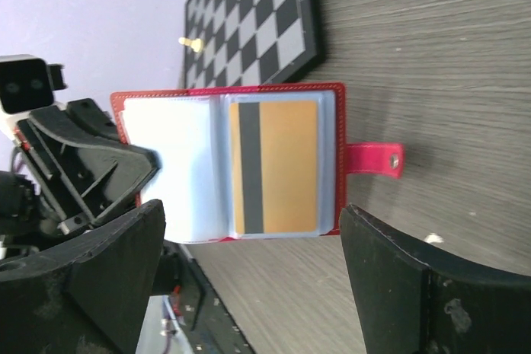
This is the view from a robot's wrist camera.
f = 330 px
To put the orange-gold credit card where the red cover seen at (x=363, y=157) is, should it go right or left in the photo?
right
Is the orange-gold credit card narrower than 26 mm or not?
no
